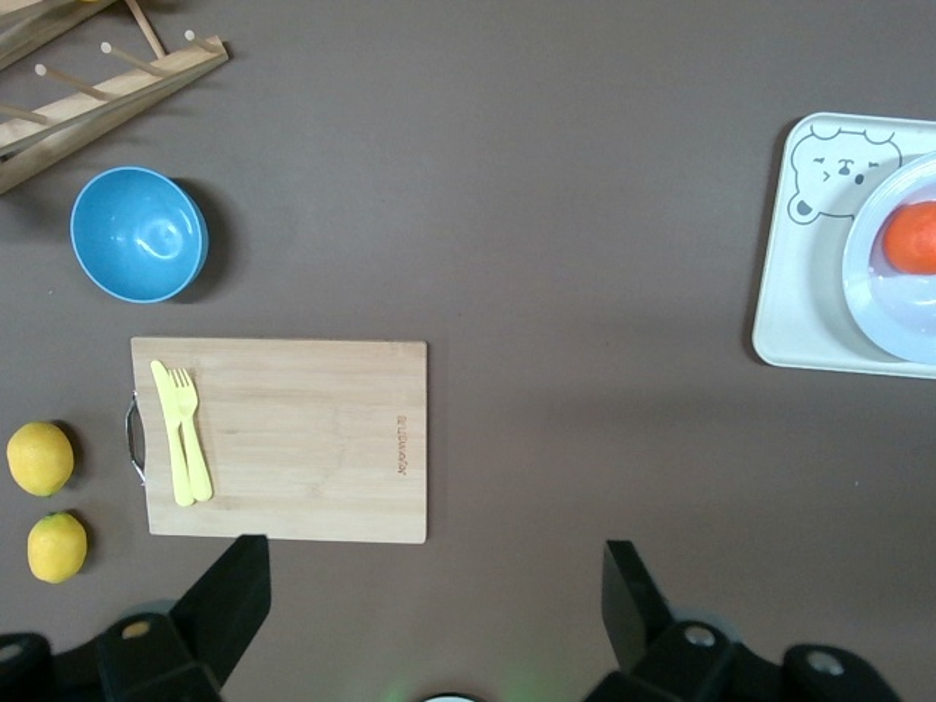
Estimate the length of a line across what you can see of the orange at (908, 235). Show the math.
Physical size: about 6.9 cm
Edges: (908, 205), (908, 272)
Size in pixels = 272 - 205 = 67 px
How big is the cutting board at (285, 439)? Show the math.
Physical size: about 32.5 cm
Edges: (145, 438), (426, 442)
Size in pixels = sqrt((426 - 145)^2 + (442 - 438)^2) = 281 px
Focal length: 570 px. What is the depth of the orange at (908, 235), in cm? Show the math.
Depth = focal length * physical size / size in pixels = 570 * 6.9 / 67 = 58.7 cm
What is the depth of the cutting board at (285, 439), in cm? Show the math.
Depth = focal length * physical size / size in pixels = 570 * 32.5 / 281 = 65.9 cm
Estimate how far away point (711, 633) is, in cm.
10.4
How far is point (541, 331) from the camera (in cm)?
63.1
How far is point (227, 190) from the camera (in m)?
0.608
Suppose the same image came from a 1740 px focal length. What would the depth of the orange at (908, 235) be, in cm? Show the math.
Depth = focal length * physical size / size in pixels = 1740 * 6.9 / 67 = 179.2 cm
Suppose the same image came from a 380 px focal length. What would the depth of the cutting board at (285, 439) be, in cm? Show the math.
Depth = focal length * physical size / size in pixels = 380 * 32.5 / 281 = 44.0 cm
